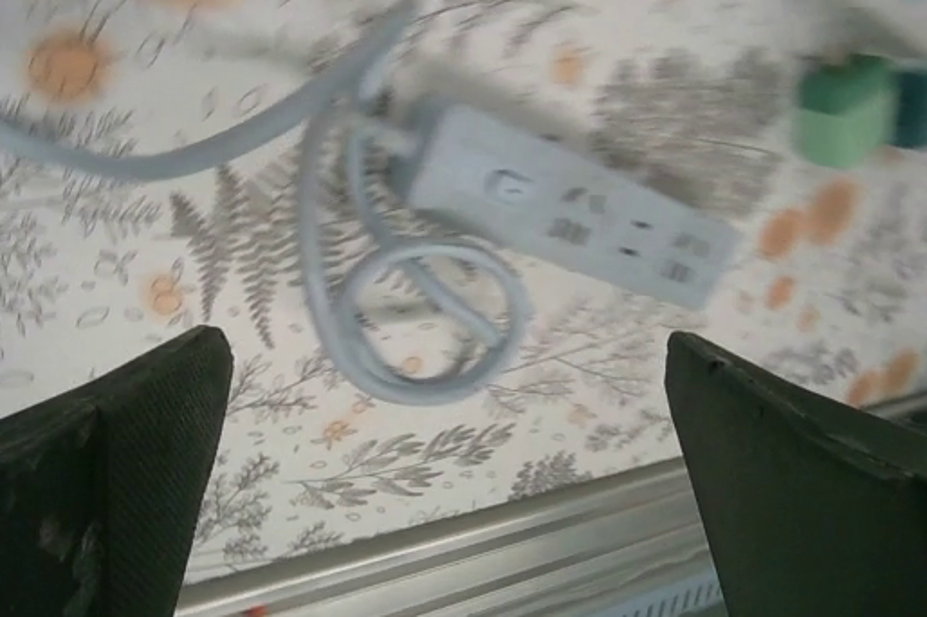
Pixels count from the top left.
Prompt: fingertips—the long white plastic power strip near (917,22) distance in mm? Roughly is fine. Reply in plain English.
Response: Straight-line range from the fingertips to the long white plastic power strip near (917,22): 324 millimetres.

